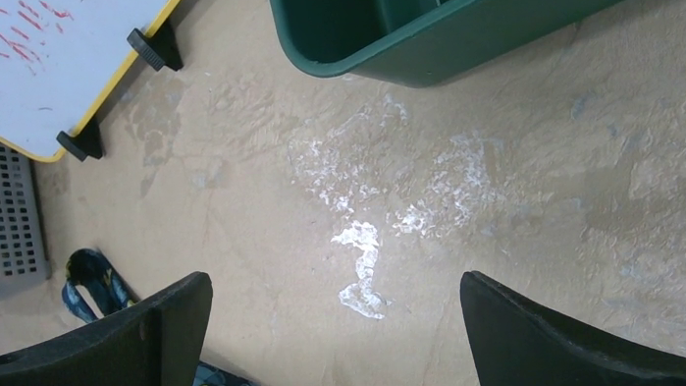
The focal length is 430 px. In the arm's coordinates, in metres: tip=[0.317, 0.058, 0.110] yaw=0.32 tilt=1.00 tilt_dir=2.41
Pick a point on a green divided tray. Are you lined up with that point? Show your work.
Green divided tray: pixel (408, 39)
Where the gripper would land if lowered straight down: (449, 253)
Offset right in the image ~ 0.020 m (measured in the arm's xy plane; from this camera angle, the point appears left of the landing spot)
Offset up in the image ~ 0.082 m
Image right, in the arm's axes = (cos(yaw), sin(yaw)) = (cos(0.32), sin(0.32)) = (0.949, 0.315)
Image up, in the arm's axes = (-sin(yaw), cos(yaw)) = (-0.315, 0.949)
Move = offset right * image right + offset up * image up = 0.020 * (0.949, 0.315) + 0.082 * (-0.315, 0.949) = (-0.007, 0.084) m
New position = tip + move = (0.317, 0.058) + (-0.007, 0.084) = (0.310, 0.142) m
Distance to move = sqrt((-0.007)**2 + 0.084**2) = 0.084 m
Lined up (within 0.02 m)? 0.084 >= 0.02, so no
